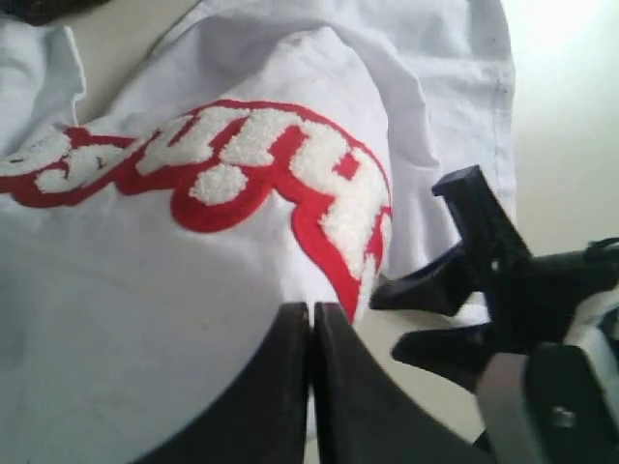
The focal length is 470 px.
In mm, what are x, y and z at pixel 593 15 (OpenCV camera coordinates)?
(293, -200, 494)

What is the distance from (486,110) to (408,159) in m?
0.095

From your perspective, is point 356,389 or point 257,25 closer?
point 356,389

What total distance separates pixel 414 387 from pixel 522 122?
259 mm

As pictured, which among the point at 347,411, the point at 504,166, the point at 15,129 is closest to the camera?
the point at 347,411

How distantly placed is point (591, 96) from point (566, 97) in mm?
35

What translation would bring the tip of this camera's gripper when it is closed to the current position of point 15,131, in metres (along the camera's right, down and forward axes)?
(-0.184, -0.081, 0.181)

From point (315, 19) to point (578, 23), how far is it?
294mm

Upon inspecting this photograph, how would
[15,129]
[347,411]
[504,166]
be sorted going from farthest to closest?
1. [504,166]
2. [15,129]
3. [347,411]

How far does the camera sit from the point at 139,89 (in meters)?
0.328

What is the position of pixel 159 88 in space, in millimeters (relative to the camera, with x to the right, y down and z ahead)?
(-103, -85, 332)

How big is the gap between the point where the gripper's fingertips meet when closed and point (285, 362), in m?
0.034

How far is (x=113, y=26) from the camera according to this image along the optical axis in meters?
0.328

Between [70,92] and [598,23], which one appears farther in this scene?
[598,23]

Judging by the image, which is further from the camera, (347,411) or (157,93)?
(157,93)

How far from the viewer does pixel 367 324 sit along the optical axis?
1.228ft

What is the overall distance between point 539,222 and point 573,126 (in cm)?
10.6

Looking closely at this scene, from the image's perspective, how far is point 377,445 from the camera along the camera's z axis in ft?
0.203

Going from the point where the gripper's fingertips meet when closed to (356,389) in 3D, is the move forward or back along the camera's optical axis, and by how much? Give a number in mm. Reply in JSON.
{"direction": "back", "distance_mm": 42}

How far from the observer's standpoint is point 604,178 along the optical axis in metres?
0.479

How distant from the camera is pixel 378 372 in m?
0.084

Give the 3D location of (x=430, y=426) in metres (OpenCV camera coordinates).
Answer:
(0.017, 0.030, 0.067)

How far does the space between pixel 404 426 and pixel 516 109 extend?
0.436 m

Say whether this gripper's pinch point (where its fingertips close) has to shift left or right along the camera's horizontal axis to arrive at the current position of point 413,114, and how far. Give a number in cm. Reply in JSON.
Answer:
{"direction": "right", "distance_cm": 8.7}

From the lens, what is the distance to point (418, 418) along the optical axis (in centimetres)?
7.0

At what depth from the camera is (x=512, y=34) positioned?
17.77 inches

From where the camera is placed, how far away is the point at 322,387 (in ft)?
0.295
